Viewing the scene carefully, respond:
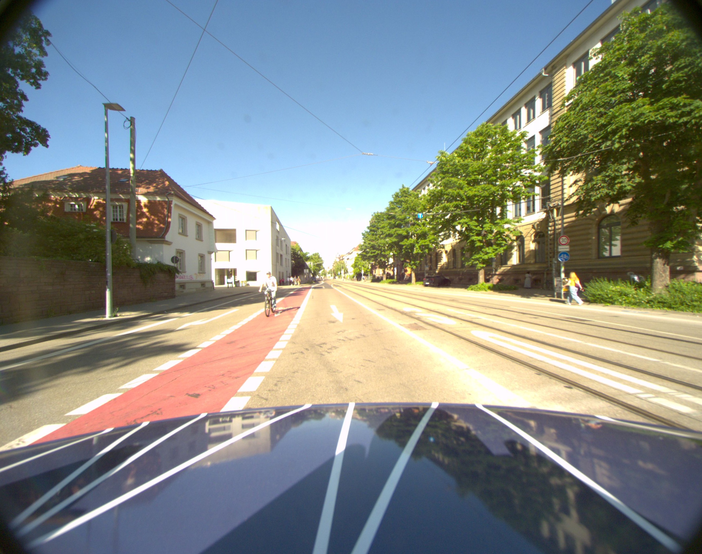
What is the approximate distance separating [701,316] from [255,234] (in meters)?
44.6

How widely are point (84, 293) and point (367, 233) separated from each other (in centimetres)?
4760

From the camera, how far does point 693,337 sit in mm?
6169

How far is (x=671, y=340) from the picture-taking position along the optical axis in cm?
597

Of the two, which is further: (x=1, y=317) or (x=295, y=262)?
(x=295, y=262)

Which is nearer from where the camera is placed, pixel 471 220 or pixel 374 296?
pixel 374 296

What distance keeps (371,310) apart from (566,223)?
19499mm

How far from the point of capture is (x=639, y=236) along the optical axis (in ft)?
50.6

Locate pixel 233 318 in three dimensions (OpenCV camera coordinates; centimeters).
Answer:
(-499, 164, 1038)

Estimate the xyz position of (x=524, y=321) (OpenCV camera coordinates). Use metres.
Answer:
(5.88, 1.42, 8.42)

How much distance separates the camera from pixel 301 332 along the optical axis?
7.54m

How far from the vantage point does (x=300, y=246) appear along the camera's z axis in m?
76.0

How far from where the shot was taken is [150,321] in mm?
10534

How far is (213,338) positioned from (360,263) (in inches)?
2816

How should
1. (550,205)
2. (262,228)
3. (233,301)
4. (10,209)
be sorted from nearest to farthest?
(10,209)
(233,301)
(550,205)
(262,228)

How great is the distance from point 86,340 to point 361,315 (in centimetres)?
889

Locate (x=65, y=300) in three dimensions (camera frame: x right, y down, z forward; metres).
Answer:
(-12.22, 0.88, 10.51)

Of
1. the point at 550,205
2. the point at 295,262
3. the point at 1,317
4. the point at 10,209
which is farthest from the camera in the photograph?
the point at 295,262

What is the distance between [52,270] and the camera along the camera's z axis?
10.0 m

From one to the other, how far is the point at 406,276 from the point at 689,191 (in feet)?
170

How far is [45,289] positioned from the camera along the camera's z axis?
9.75 m

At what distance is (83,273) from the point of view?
11294 millimetres

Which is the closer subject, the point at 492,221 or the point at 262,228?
the point at 492,221
